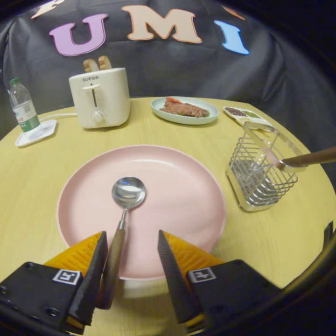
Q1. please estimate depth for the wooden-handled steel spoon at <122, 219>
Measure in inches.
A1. 6 in

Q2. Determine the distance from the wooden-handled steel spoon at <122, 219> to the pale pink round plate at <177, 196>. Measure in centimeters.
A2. 8 cm

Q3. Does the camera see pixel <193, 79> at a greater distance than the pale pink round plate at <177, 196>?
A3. yes

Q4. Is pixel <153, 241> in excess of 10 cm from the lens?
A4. yes

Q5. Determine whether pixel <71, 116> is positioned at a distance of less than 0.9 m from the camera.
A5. yes

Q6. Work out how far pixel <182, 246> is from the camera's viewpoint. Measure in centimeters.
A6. 11 cm

